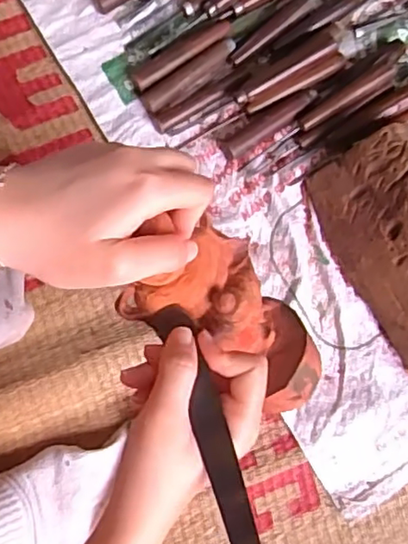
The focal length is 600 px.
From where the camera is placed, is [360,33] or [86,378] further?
[360,33]

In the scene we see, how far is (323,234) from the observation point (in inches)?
22.62

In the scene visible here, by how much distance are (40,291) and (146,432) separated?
0.919ft

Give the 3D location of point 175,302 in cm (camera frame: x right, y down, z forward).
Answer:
(-1.7, 1.8, 36.4)

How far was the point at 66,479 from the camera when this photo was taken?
514 mm

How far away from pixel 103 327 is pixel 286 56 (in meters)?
0.320

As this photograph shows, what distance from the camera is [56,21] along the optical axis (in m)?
0.606

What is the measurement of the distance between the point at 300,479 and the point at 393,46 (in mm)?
428

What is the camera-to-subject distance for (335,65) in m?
0.596

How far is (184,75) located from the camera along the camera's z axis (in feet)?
1.950

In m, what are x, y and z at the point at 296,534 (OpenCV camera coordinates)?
(0.082, 0.233, 0.530)

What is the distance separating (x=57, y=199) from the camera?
29.5 centimetres

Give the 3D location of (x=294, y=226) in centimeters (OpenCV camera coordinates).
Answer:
(8.6, -4.3, 57.4)

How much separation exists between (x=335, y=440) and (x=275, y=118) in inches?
12.11

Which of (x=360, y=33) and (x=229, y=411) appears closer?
(x=229, y=411)

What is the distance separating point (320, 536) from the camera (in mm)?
528

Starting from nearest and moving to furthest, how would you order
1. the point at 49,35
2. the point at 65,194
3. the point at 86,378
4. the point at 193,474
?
the point at 65,194 → the point at 193,474 → the point at 86,378 → the point at 49,35

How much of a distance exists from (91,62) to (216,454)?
431mm

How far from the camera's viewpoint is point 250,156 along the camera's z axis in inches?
23.04

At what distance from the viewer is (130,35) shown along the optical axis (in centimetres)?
61.2

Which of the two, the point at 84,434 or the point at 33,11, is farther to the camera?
the point at 33,11

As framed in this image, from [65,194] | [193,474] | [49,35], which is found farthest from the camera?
[49,35]

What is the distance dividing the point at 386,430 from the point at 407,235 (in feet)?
0.572
